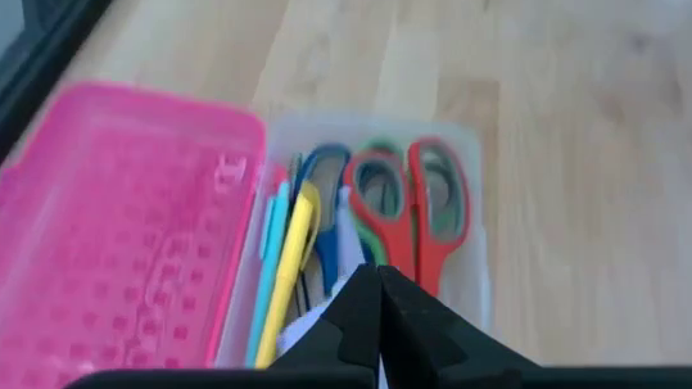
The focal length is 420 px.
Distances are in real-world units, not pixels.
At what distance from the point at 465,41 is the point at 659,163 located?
0.172 meters

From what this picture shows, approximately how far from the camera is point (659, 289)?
247mm

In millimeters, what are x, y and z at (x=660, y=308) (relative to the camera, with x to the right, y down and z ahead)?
(185, 67, 241)

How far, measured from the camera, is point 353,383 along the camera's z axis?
0.113 ft

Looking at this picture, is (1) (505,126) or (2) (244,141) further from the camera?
(1) (505,126)

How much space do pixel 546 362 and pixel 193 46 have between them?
13.70 inches

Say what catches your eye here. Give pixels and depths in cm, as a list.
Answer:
- teal pencil [270, 229]: 24.3 cm
- yellow pencil [289, 256]: 23.4 cm

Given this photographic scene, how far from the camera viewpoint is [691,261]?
0.256 meters

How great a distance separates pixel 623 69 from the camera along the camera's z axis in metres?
0.339

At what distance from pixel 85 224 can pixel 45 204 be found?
2.6cm

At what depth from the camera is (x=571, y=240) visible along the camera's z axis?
10.37 inches

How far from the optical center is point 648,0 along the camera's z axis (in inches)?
15.02

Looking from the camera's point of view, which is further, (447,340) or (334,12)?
(334,12)

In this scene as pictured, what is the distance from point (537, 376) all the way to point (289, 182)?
0.769 feet

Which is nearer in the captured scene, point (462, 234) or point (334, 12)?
point (462, 234)

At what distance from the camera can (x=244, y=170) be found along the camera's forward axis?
0.278 meters

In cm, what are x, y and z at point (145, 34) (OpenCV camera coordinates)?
(-17.3, -13.9, 36.1)

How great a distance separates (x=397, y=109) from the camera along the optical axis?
0.318m
